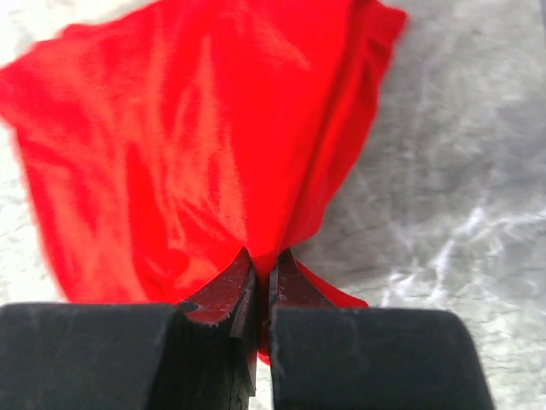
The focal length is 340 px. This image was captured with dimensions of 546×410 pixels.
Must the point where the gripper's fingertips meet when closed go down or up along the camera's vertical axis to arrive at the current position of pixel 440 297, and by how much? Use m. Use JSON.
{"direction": "down", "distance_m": 0.034}

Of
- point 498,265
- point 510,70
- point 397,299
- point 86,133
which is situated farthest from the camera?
point 86,133

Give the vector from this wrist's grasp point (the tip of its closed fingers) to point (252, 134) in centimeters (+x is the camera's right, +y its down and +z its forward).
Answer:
(-0.8, -5.2, 1.4)

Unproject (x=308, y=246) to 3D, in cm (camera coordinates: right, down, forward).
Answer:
(1.8, 2.6, 20.7)

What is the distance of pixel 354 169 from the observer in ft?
0.607

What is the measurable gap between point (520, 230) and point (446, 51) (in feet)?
0.308

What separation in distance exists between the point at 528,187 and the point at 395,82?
0.081 metres

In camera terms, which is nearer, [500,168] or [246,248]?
[246,248]

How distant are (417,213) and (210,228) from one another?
0.369ft

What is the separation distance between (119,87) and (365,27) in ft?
0.476

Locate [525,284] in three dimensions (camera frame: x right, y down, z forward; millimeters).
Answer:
(125, 41, 169)

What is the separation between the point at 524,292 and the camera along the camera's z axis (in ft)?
0.558

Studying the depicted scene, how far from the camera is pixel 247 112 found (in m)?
0.164

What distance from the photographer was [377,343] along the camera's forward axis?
3.1cm

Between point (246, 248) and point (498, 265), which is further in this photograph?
point (498, 265)

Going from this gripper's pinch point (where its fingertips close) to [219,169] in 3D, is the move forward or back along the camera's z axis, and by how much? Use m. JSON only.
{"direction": "forward", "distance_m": 0.024}

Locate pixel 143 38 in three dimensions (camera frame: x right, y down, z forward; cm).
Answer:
(-7.8, -9.4, 19.1)

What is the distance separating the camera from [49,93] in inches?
8.39

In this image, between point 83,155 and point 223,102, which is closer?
point 223,102

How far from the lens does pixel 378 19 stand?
15.7 cm

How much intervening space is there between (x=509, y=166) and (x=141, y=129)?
7.91 inches

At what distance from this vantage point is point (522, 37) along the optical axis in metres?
0.145

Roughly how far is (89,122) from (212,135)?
3.73 inches

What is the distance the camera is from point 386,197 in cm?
18.3

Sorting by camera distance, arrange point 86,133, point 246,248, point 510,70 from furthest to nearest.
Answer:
point 86,133, point 510,70, point 246,248

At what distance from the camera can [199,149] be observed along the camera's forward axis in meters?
0.184

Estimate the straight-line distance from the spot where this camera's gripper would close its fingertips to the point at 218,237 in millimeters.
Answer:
44
